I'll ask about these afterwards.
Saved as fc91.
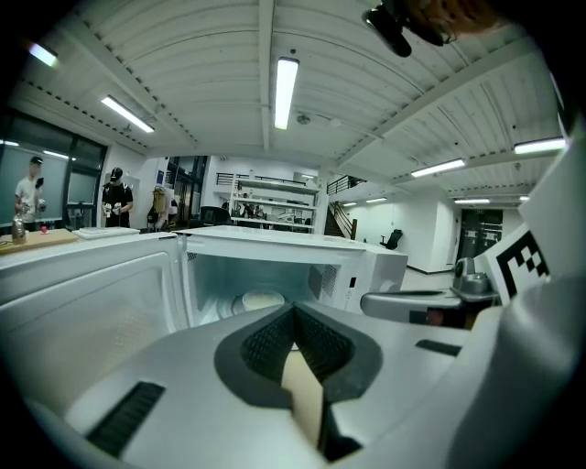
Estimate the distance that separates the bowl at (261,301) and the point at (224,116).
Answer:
3.10 meters
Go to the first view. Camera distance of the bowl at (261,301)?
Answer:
0.31 meters
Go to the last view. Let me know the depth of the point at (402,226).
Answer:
4.30 meters
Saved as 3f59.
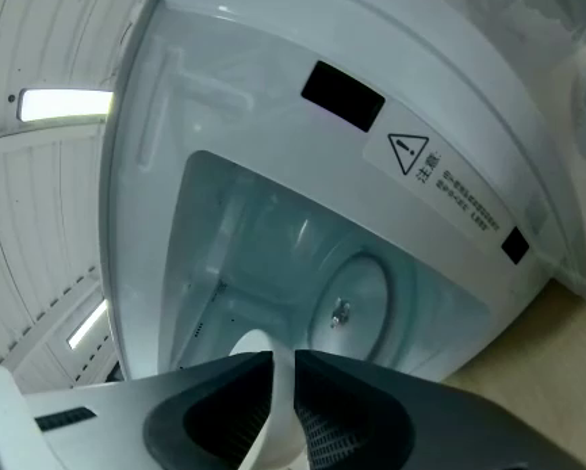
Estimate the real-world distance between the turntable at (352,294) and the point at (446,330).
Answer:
0.14 meters
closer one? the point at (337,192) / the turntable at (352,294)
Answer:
the point at (337,192)
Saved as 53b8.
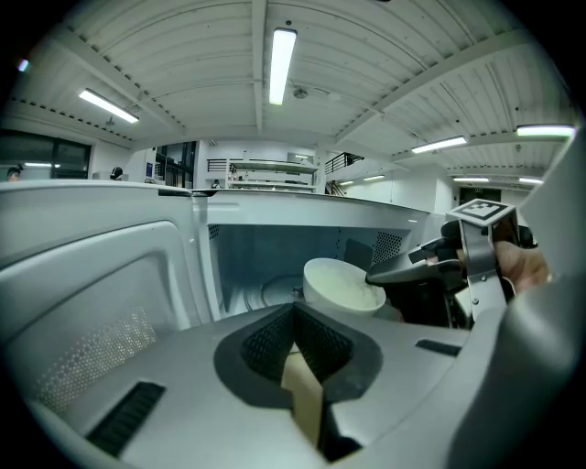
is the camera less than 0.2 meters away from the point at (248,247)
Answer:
no
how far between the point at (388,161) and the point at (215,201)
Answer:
5.16 meters
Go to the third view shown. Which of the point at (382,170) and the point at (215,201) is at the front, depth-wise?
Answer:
the point at (215,201)
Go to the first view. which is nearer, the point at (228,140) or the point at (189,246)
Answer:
the point at (189,246)
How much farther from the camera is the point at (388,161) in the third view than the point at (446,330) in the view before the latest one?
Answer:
3.39 meters
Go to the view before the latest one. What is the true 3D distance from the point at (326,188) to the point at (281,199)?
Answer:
0.28 meters
